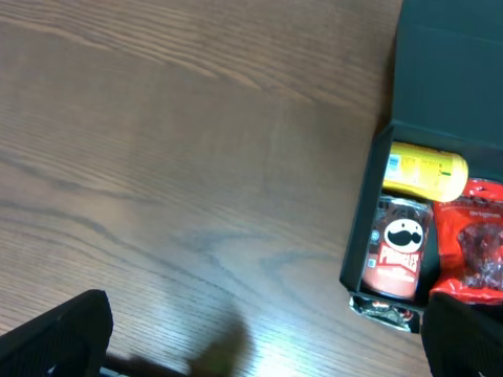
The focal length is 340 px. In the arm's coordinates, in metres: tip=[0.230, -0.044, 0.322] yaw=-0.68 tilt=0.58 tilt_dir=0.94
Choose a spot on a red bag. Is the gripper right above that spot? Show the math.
Red bag: pixel (483, 220)
Spot straight below the gripper: (271, 247)
Error right in the picture ≈ 0.236 m
Error up in the picture ≈ 0.034 m
Picture right, in the arm's axes = (cos(yaw), sin(yaw)) = (cos(-0.68), sin(-0.68)) = (0.778, -0.629)
Picture up, in the arm's axes = (-sin(yaw), cos(yaw)) = (0.629, 0.778)
Move = error right × picture right + error up × picture up = 0.236 × (0.778, -0.629) + 0.034 × (0.629, 0.778) = (0.205, -0.122) m
Target = tip + move = (0.230, -0.044) + (0.205, -0.122) = (0.435, -0.166) m
Length of the move = √(0.205² + (-0.122)²) = 0.239 m
Lined up (within 0.02 m)? 0.239 ≥ 0.02, so no
